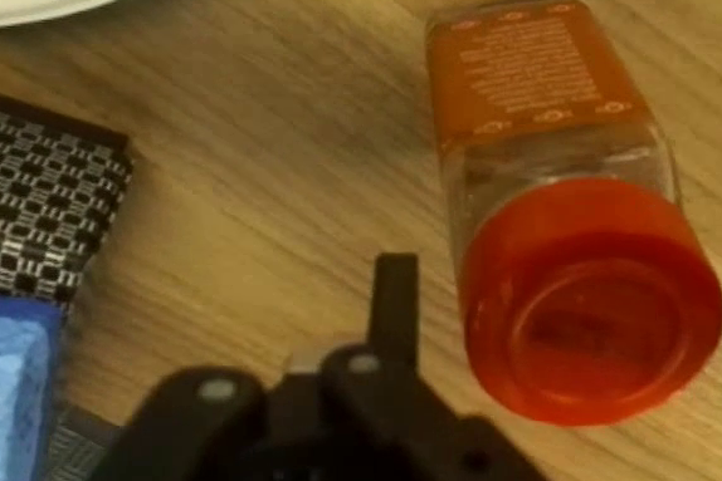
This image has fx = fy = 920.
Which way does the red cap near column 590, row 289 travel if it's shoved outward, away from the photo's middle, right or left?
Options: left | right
right
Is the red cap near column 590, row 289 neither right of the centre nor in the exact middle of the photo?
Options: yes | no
no
